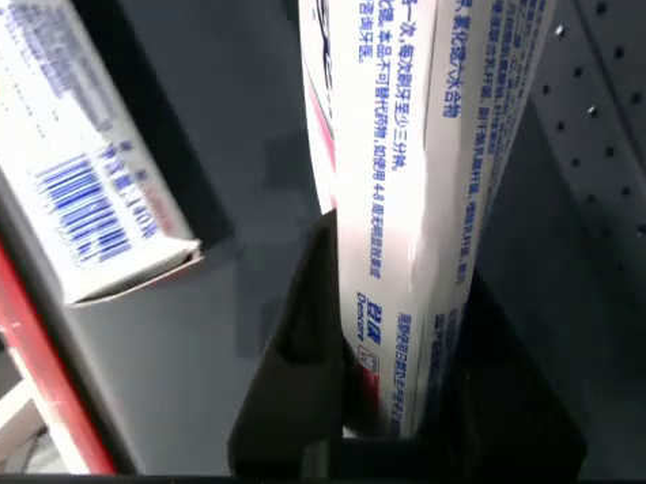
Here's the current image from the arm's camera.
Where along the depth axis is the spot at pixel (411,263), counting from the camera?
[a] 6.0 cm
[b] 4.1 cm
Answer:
a
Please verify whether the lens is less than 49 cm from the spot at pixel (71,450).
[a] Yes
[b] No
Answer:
a
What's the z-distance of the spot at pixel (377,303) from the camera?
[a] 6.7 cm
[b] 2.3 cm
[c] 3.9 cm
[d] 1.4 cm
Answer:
a
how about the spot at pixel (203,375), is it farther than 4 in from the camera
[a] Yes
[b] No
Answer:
a
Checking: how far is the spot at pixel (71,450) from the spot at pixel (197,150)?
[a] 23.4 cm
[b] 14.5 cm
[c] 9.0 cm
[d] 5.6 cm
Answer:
b
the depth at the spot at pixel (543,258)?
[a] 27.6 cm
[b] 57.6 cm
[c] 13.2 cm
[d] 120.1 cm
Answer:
a
